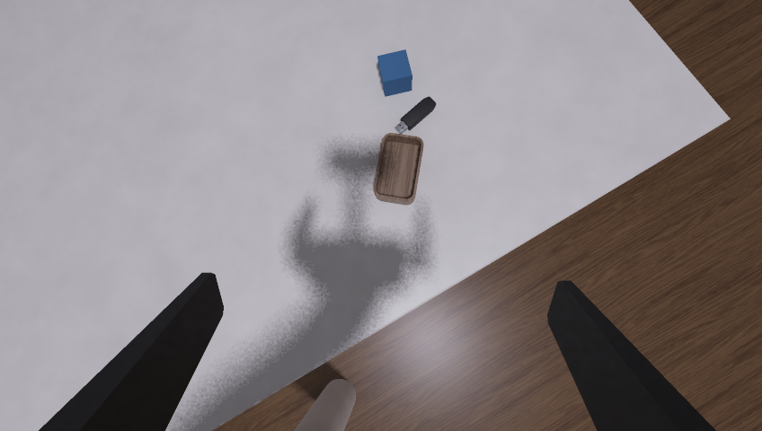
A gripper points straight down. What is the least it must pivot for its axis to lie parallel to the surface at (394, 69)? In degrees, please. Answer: 90
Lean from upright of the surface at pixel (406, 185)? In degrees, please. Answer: 90
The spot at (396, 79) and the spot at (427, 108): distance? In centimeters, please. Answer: 5
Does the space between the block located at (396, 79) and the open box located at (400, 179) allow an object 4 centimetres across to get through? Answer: yes
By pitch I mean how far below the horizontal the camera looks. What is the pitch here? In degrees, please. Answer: 79
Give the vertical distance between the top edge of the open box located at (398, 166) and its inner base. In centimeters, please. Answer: 2
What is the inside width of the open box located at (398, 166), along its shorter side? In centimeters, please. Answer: 4
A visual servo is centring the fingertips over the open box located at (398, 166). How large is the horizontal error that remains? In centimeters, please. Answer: 12
